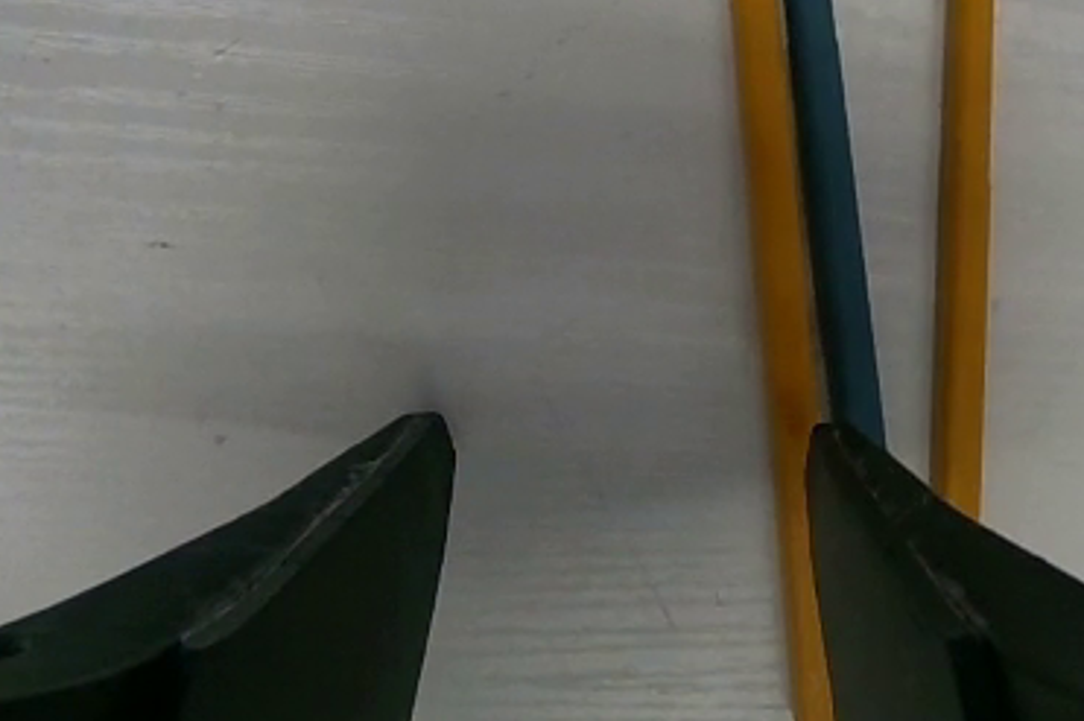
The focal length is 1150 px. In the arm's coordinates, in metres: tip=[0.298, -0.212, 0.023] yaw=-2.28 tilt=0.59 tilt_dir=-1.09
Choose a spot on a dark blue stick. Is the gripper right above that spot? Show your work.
Dark blue stick: pixel (828, 164)
Spot straight below the gripper: (617, 422)
Error right in the picture ~ 0.027 m
Error up in the picture ~ 0.034 m
Picture right, in the arm's axes = (cos(yaw), sin(yaw)) = (cos(-2.28), sin(-2.28)) = (-0.651, -0.759)
Picture up, in the arm's axes = (-sin(yaw), cos(yaw)) = (0.759, -0.651)
Move = error right * picture right + error up * picture up = 0.027 * (-0.651, -0.759) + 0.034 * (0.759, -0.651) = (0.008, -0.043) m
New position = tip + move = (0.298, -0.212) + (0.008, -0.043) = (0.306, -0.255) m
Length of the move = sqrt(0.008**2 + (-0.043)**2) = 0.044 m
Lined up (within 0.02 m)? 0.044 >= 0.02, so no
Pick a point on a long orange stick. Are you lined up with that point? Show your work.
Long orange stick: pixel (781, 272)
Spot straight below the gripper: (617, 422)
Error right in the picture ~ 0.022 m
Error up in the picture ~ 0.020 m
Picture right, in the arm's axes = (cos(yaw), sin(yaw)) = (cos(-2.28), sin(-2.28)) = (-0.651, -0.759)
Picture up, in the arm's axes = (-sin(yaw), cos(yaw)) = (0.759, -0.651)
Move = error right * picture right + error up * picture up = 0.022 * (-0.651, -0.759) + 0.020 * (0.759, -0.651) = (0.001, -0.030) m
New position = tip + move = (0.298, -0.212) + (0.001, -0.030) = (0.299, -0.242) m
Length of the move = sqrt(0.001**2 + (-0.030)**2) = 0.030 m
Lined up (within 0.02 m)? 0.030 >= 0.02, so no
